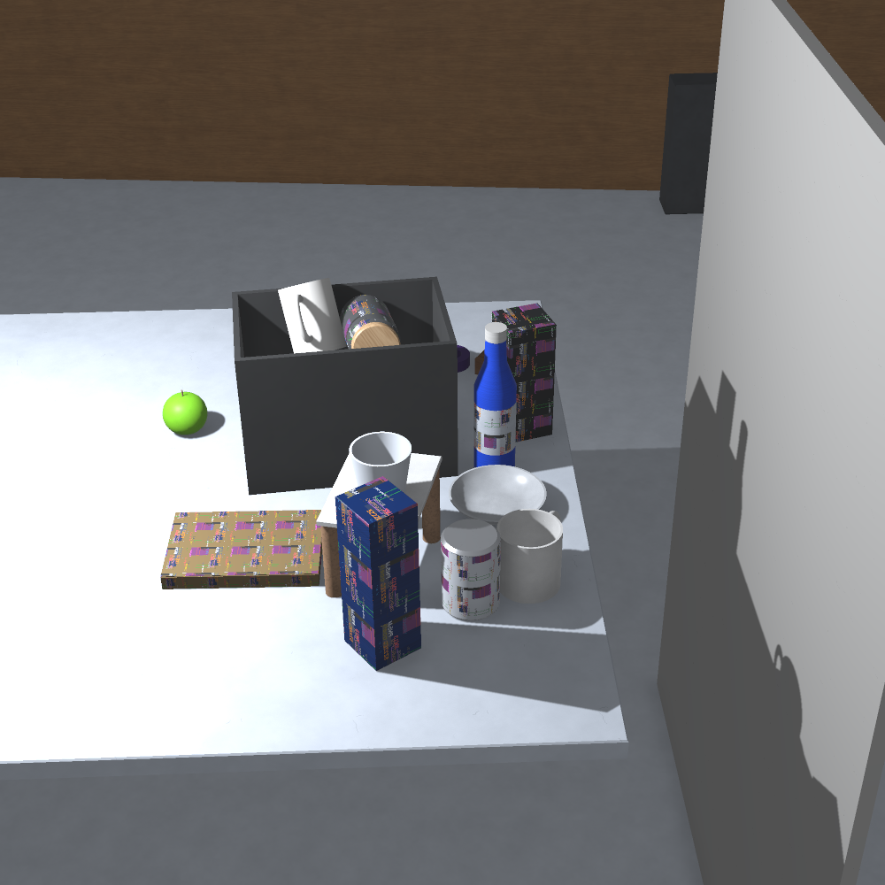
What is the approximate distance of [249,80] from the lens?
5.04 m

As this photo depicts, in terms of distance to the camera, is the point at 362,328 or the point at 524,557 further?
the point at 362,328

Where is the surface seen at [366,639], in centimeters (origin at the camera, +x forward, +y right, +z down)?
(168.4, -9.0, 23.5)

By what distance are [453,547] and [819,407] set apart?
0.49 metres

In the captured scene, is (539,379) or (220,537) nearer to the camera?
(220,537)

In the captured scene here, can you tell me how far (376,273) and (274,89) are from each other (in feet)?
2.98

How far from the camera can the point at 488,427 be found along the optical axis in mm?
1980

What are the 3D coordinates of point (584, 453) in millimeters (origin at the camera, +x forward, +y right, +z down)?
(3741, 377, 29)

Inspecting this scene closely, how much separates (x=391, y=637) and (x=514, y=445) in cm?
43.8

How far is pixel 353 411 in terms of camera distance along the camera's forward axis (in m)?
1.95

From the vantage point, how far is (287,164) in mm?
5207

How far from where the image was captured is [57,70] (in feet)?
16.65

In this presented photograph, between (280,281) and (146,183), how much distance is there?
3.262ft

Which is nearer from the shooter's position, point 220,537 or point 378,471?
point 378,471

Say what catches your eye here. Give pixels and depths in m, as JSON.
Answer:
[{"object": "bottle", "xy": [495, 403], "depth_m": 1.955}]

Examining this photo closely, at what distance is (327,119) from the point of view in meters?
5.10

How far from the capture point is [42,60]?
5058mm

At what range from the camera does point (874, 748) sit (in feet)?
5.25
